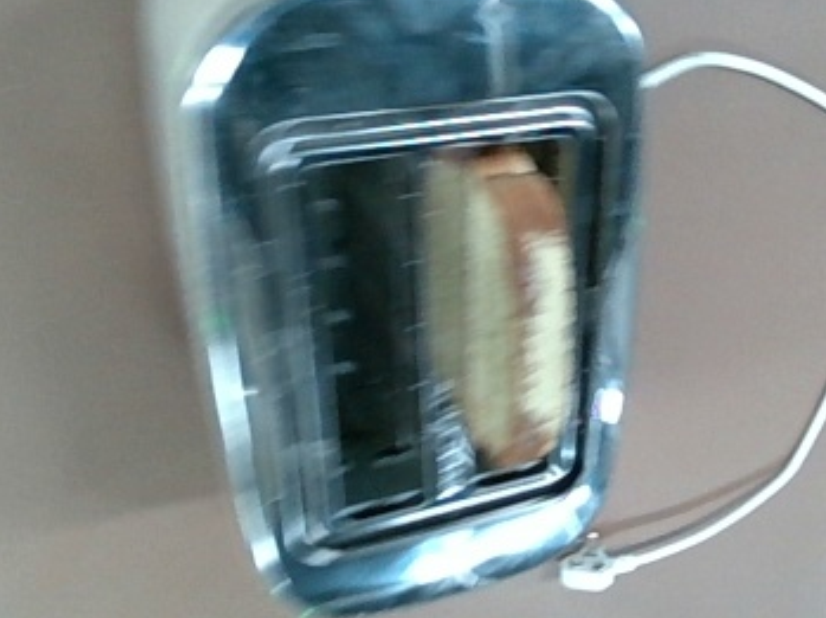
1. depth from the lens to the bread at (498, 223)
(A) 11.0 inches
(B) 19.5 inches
A
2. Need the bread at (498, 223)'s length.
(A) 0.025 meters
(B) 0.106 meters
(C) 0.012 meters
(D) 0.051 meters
B
